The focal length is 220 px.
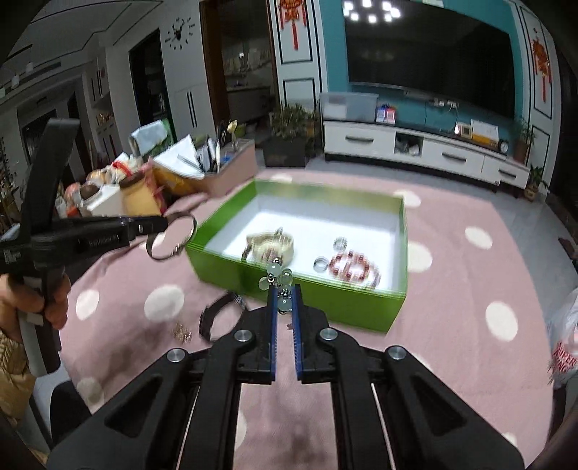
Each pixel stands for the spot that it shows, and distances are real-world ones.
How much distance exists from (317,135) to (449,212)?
1.75 m

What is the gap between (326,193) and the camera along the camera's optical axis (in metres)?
0.38

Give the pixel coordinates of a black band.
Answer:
[210, 317]

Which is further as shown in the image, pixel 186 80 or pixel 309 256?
pixel 186 80

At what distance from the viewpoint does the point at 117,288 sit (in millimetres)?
309

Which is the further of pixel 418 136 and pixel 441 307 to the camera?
pixel 418 136

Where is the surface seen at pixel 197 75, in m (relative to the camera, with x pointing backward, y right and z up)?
(-2.064, -1.094, 1.960)

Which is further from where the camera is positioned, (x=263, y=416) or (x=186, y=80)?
(x=186, y=80)

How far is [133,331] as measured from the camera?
242 mm

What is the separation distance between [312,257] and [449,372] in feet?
0.84

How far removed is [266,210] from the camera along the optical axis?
0.45m

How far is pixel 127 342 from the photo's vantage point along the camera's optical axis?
0.741 ft

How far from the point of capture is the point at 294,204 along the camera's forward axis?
415 mm

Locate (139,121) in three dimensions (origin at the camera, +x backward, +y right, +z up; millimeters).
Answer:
(-2823, -2503, 1938)

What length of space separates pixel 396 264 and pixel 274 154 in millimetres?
1739

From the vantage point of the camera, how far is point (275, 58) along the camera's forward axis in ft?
5.53

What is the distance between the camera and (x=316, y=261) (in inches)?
12.90

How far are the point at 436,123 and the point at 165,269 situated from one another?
7.320ft
